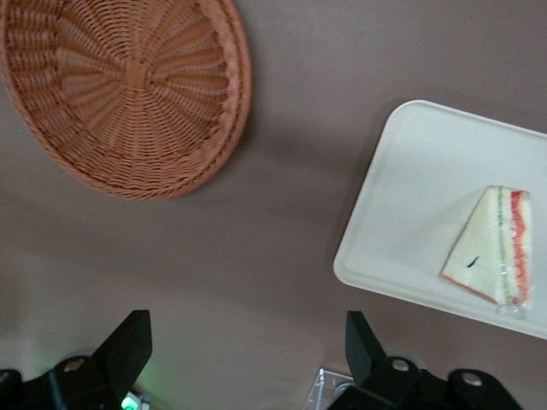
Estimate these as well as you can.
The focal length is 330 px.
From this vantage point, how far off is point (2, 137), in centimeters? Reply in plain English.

The z-distance from the camera to point (2, 137) is 47.2 centimetres.

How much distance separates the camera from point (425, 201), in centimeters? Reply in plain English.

From where the picture was taken, point (425, 201) is about 43.2 centimetres away.

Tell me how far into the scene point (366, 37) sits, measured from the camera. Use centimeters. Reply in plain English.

Point (366, 37) lies at roughly 37.0 centimetres from the camera.

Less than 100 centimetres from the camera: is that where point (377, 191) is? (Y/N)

Y

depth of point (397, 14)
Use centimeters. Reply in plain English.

As far as I can tell, point (397, 14) is 35.8 centimetres from the camera.

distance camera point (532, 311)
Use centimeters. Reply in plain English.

As far as I can tell, point (532, 311) is 47.5 centimetres from the camera.

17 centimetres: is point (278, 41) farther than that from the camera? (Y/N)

Y

